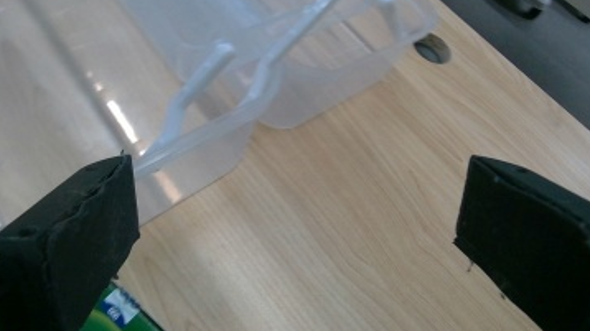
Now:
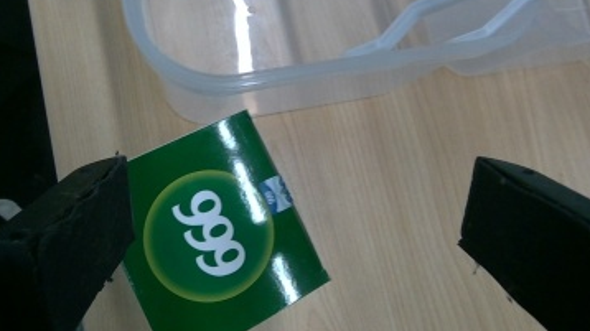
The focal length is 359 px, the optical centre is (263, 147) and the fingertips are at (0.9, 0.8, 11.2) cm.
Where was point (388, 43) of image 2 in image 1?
[175, 133]
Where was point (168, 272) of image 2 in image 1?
out of view
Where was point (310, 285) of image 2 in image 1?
out of view
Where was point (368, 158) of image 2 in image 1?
[240, 230]
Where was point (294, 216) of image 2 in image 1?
[144, 322]
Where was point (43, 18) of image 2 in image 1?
out of view
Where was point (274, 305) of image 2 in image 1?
out of view
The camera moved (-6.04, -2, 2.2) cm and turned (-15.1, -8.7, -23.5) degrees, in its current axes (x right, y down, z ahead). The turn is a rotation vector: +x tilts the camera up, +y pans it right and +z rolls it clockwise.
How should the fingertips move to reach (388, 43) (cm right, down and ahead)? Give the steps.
Same point in image 1: (175, 133)
Lens distortion: small
Corrected for the turn = (175, 133) rotated by (15.1, 8.7, 23.5) degrees = (259, 14)
Disparity in x = 259 - 388 = -129 px
Pixels from centre = 259 - 263 = -4 px
Depth = (focal length · move right - pixels from centre · move ahead) / disparity = (359 · (-6.04) - (-4) · 2.2) / (-129) = (-2168.36 - (-8.8)) / (-129) = -2159.56 / (-129) = 16.7 cm
Right of the camera = (x - centre x) · depth / focal length = (388 - 263) · 16.7 / 359 = 5.8 cm
Down from the camera = (y - centre y) · depth / focal length = (43 - 147) · 16.7 / 359 = -4.8 cm
From the fingertips = (right, down, depth) - fingertips = (5.8, -4.8, 16.7) - (0.9, 0.8, 11.2) = (4.9, -5.6, 5.5) cm
Between the fingers? no
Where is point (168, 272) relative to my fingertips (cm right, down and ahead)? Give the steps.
Same point in image 1: out of view, so can't triangulate
Depth by eye ≈ 14.8 cm
Right of the camera = (x - centre x) · depth / focal length = (168 - 263) · 14.8 / 359 = -3.9 cm
Down from the camera = (y - centre y) · depth / focal length = (272 - 147) · 14.8 / 359 = 5.2 cm
From the fingertips = (right, down, depth) - fingertips = (-3.9, 5.2, 14.8) - (0.9, 0.8, 11.2) = (-4.8, 4.4, 3.6) cm
Between the fingers? no
